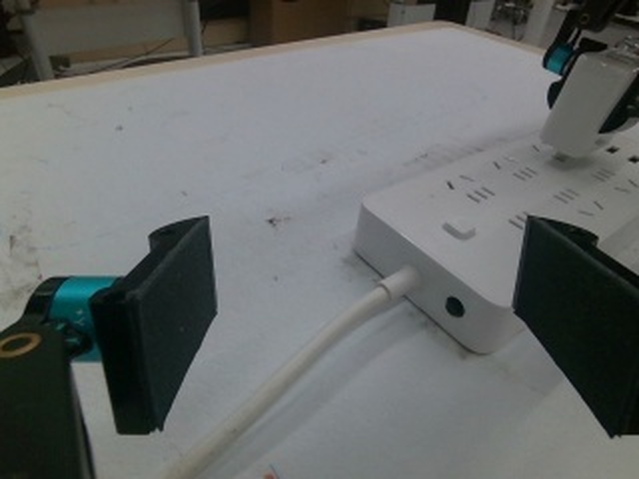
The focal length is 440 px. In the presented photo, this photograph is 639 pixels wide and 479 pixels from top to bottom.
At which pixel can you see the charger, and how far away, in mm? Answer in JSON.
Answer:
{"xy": [588, 110], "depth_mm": 226}

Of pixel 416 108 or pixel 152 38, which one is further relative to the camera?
pixel 152 38

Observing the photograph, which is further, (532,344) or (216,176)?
(216,176)

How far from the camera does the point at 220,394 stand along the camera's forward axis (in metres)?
0.157

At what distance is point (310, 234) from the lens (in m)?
0.232

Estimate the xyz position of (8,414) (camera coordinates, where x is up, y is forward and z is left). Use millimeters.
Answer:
(-20, 50, 36)

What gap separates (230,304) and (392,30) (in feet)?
1.738

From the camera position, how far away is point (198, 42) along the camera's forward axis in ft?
5.944

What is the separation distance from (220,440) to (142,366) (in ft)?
0.273

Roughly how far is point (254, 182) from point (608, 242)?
19.2 cm

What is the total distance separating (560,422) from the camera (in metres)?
0.157

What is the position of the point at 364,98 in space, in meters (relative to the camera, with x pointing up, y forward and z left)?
(0.126, 0.386, -0.040)

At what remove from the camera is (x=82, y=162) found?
10.71 inches

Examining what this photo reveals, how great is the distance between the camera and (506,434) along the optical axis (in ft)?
0.500

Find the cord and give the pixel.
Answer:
[304, 368]

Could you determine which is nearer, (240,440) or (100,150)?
(240,440)

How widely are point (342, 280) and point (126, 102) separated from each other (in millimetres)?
249

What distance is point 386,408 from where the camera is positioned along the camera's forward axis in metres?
0.157

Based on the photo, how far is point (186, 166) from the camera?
0.277m
